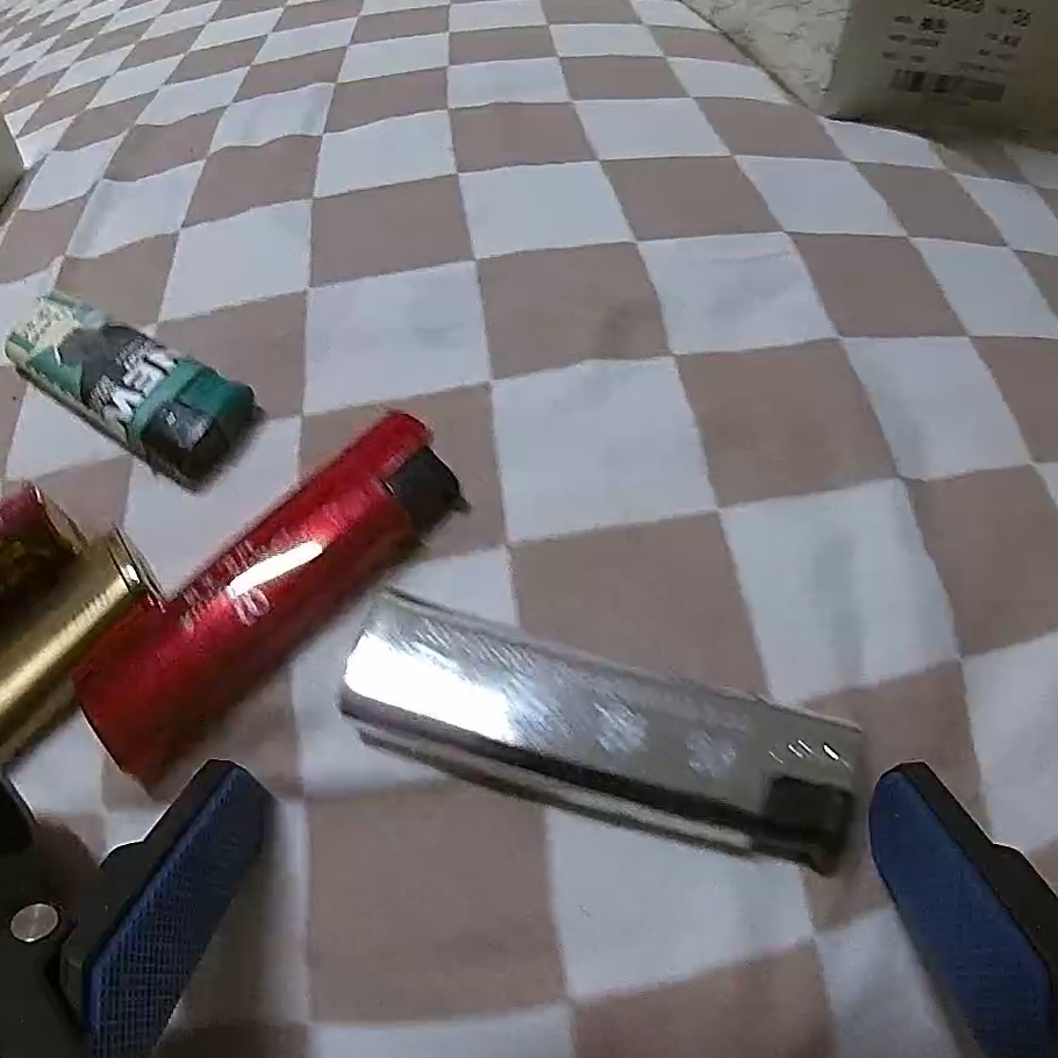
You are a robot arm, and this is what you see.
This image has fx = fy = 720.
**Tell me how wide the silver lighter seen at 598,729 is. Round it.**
approximately 0.02 m

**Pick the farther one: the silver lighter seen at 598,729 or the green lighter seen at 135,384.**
the green lighter

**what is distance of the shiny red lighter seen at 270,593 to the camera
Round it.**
approximately 0.11 m

